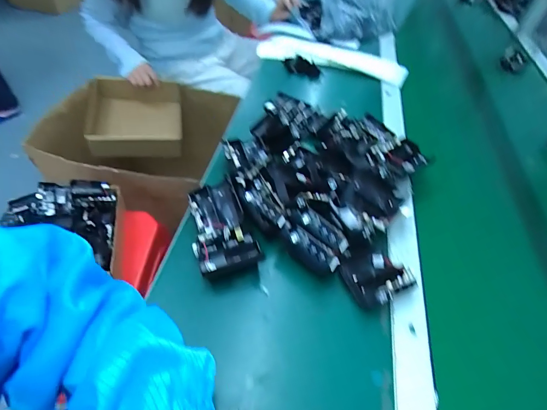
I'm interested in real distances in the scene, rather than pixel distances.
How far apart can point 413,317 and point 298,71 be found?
2.040 feet

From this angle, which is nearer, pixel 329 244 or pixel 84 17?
pixel 329 244

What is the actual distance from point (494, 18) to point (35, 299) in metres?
1.78

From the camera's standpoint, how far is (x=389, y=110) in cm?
73.1

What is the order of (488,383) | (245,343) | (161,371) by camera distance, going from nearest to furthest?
(161,371) < (245,343) < (488,383)

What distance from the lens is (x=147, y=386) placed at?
0.23 m

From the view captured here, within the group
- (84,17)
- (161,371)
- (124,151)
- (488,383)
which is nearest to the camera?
(161,371)

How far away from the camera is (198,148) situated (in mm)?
1262

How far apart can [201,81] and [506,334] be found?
1.00 meters

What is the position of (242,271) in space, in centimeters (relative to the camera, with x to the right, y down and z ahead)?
(-4.0, 8.7, 42.9)

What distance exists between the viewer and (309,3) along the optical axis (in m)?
0.96

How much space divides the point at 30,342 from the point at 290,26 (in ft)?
3.24

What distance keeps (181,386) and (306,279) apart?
0.23 metres

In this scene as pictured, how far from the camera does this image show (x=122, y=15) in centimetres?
94.8

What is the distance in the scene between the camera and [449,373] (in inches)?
17.91

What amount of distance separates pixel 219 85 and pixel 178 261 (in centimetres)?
78.7

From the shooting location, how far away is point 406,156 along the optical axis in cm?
54.3

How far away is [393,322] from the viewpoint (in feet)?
1.30

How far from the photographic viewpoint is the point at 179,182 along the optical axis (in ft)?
2.63

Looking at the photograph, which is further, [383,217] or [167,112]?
[167,112]

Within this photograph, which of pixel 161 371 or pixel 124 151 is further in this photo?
pixel 124 151

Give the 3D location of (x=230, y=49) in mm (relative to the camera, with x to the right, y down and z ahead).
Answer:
(-148, -537, 1137)

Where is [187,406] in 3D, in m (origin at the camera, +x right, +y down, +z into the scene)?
(-0.060, 0.140, 0.229)
